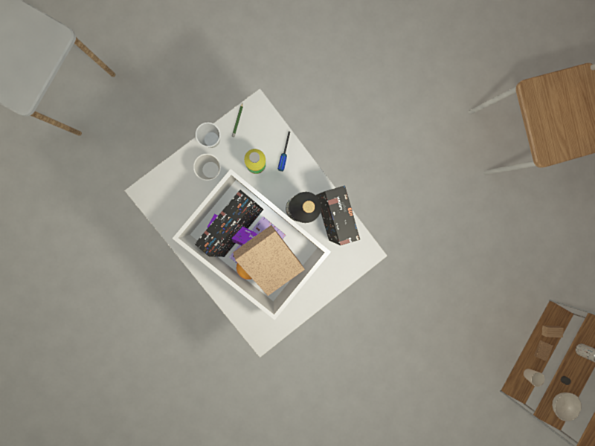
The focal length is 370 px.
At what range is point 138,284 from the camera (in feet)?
6.90

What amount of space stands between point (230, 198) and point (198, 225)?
0.14m

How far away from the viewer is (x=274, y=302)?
1226 mm

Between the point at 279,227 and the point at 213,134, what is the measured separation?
1.245 feet

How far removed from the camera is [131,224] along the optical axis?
2090mm

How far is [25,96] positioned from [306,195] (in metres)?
1.43

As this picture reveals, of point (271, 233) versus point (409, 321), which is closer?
point (271, 233)

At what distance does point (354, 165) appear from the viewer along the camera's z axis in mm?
2189

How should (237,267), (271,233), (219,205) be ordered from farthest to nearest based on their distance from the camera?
(219,205)
(237,267)
(271,233)

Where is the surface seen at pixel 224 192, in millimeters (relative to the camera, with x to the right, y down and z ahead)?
(-241, -99, 1210)

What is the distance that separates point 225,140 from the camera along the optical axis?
1.23m

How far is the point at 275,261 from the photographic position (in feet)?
3.47

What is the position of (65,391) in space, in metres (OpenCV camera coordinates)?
(-1.317, 0.955, 2.083)

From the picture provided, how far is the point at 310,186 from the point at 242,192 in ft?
0.92

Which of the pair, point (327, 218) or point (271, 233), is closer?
point (271, 233)

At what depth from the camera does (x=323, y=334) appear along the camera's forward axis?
7.211ft

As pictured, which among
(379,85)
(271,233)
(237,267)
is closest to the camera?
(271,233)

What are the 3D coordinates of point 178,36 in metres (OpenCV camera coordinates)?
(-0.674, -1.058, 2.087)

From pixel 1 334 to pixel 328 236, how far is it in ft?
6.60

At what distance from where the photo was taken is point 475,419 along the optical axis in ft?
7.52

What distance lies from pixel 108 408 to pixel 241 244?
1.66 metres

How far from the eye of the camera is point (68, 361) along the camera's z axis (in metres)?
2.08
